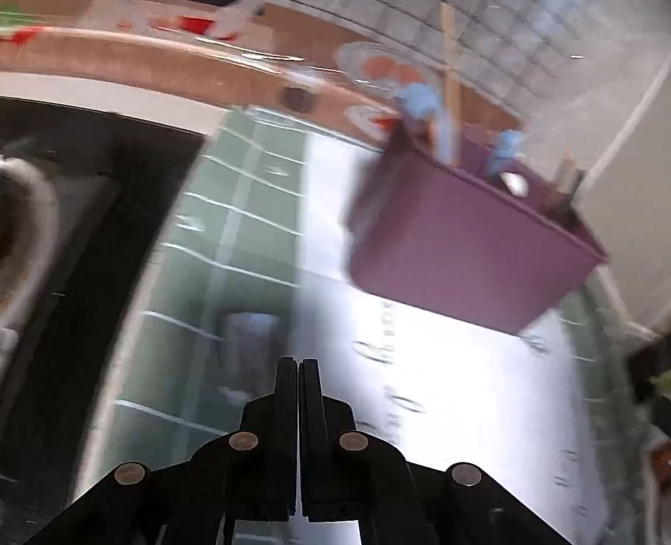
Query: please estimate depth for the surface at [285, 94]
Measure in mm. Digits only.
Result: 328
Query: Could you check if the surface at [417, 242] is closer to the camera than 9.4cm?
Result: nope
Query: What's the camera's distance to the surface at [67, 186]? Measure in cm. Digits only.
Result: 18.0
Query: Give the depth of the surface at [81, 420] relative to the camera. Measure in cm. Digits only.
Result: 12.0
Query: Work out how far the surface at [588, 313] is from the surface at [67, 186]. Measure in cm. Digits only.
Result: 51.5
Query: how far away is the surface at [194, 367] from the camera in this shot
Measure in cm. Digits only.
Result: 16.2
